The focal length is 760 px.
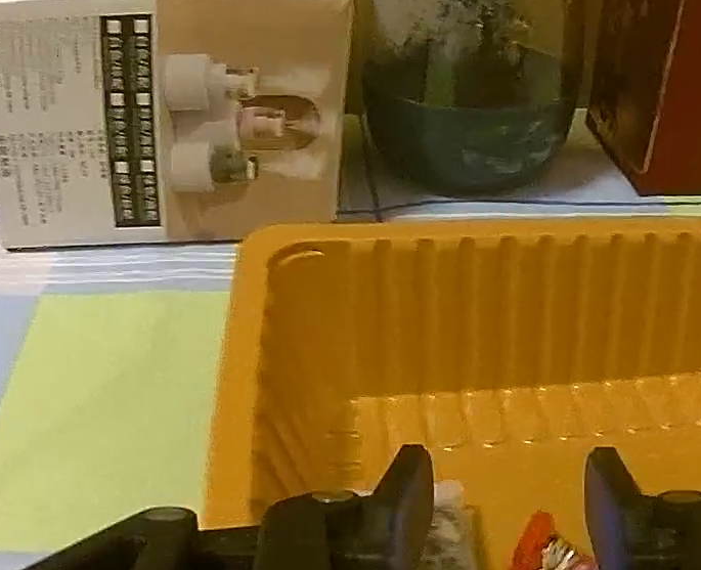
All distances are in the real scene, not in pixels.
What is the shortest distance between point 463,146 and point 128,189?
6.99 inches

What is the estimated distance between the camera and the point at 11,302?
1.152 feet

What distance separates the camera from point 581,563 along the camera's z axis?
0.720 ft

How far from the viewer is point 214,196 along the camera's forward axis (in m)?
0.378

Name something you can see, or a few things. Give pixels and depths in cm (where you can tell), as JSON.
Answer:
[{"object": "red-wrapped snack", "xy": [555, 567], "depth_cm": 22.1}, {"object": "white box", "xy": [156, 90], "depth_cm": 34.5}, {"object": "glass jar", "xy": [473, 59]}, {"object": "orange tray", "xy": [534, 295], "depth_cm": 29.1}, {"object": "open red carton", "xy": [688, 59], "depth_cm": 38.3}]

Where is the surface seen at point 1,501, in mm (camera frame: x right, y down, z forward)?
(-133, 78, 257)

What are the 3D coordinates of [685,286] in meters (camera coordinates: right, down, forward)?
(0.135, 0.001, 0.291)

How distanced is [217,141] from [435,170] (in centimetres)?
12.5

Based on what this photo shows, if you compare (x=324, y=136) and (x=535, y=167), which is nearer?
(x=324, y=136)

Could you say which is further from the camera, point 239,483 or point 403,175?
point 403,175

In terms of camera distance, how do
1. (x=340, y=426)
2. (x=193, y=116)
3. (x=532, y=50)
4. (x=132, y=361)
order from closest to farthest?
(x=340, y=426) → (x=132, y=361) → (x=193, y=116) → (x=532, y=50)

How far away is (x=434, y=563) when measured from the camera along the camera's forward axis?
21.4cm

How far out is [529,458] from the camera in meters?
0.276

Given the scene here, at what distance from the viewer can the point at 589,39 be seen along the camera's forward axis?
1.623ft

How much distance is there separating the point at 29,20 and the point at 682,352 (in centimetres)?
32.8

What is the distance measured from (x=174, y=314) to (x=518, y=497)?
0.175m

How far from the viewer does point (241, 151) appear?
0.367m

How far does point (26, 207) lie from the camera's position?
370mm
